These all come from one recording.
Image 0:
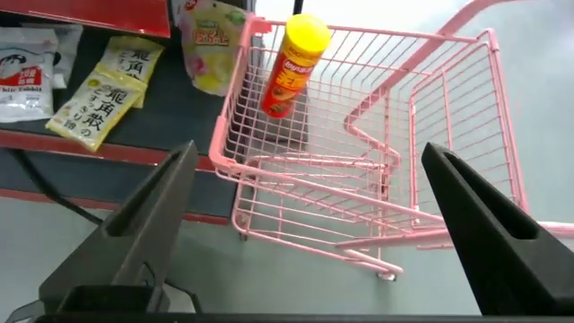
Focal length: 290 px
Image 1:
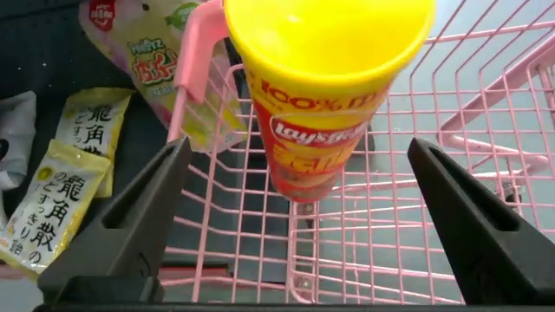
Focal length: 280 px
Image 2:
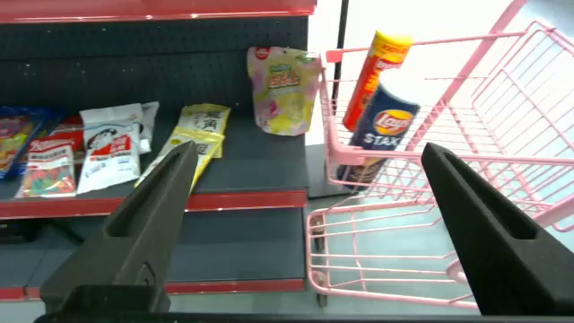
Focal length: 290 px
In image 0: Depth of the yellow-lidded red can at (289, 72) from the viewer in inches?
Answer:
about 18.6 inches
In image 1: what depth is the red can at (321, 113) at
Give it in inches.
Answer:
about 4.2 inches
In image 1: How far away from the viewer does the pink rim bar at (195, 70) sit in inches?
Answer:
about 8.6 inches
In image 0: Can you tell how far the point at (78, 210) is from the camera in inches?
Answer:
about 40.2 inches
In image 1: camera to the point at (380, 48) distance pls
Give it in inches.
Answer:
about 3.6 inches
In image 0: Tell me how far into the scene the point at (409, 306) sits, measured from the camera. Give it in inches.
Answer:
about 43.6 inches
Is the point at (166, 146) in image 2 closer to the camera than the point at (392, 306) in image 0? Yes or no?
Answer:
yes
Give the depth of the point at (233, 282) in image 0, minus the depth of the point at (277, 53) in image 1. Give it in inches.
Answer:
38.1 inches
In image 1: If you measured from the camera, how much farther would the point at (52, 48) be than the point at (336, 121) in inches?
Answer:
about 11.7 inches
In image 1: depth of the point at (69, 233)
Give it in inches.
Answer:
about 16.1 inches
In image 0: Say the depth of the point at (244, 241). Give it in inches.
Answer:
about 43.5 inches
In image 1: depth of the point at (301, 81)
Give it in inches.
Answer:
about 3.6 inches
